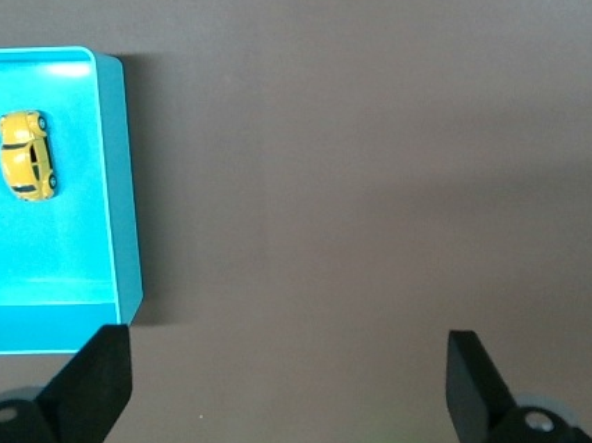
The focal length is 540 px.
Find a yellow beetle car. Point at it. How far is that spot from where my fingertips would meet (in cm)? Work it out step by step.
Where the fingertips would meet: pixel (290, 360), depth ≈ 16.4 cm
Yellow beetle car: pixel (24, 154), depth ≈ 60.0 cm
Forward = object depth − fingertip depth = 60.0 − 16.4 = 43.6 cm
Right of the fingertips ≈ -32.6 cm
Down from the fingertips ≈ -6.5 cm
Total distance = √(forward² + right² + down²) = √(43.6² + (-32.6)² + (-6.5)²) = 54.8 cm
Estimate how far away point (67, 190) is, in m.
0.645
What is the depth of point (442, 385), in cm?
69.5
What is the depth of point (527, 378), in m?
0.696
